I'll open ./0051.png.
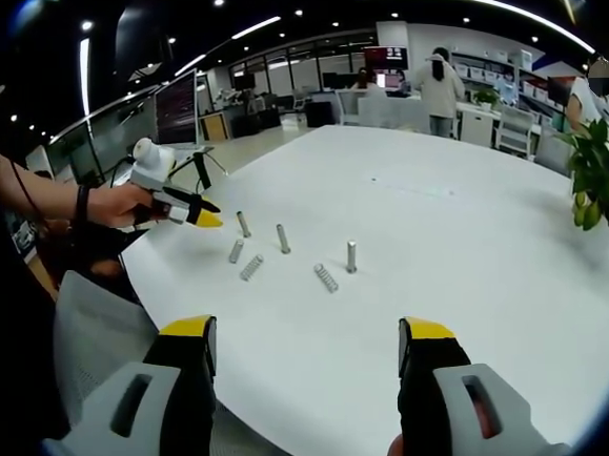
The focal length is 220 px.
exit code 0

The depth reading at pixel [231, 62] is 198.7 inches.
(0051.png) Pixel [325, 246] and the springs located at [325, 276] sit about 3.0 inches from each other.
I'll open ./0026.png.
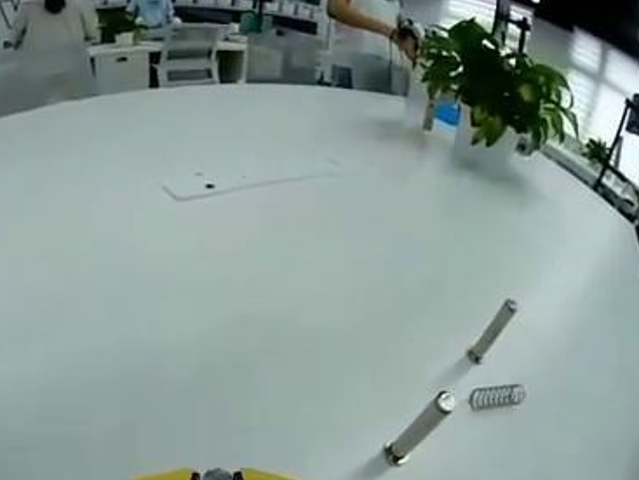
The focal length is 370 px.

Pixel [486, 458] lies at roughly 7.7 inches from the camera.
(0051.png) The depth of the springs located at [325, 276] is 13.2 inches.
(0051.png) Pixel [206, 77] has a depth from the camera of 190.8 inches.
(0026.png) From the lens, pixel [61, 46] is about 32.7 inches away.
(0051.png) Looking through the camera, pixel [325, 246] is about 15.6 inches away.
